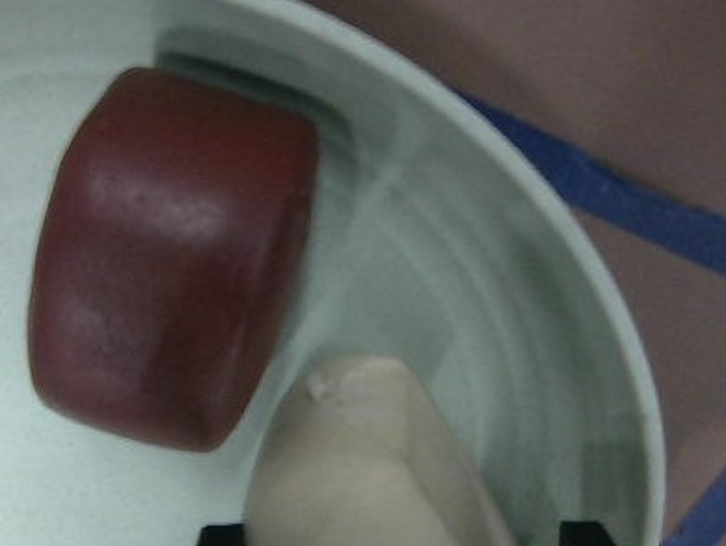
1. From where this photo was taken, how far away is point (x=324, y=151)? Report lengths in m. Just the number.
0.148
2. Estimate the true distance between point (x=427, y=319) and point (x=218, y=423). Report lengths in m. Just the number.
0.047
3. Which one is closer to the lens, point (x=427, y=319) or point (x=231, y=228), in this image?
point (x=231, y=228)
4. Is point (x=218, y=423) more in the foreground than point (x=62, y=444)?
Yes.
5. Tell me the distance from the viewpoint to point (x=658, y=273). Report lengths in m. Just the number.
0.159
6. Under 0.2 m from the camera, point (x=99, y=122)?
Yes.
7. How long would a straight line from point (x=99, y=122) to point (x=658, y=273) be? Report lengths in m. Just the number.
0.101
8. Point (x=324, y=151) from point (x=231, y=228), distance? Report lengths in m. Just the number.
0.034
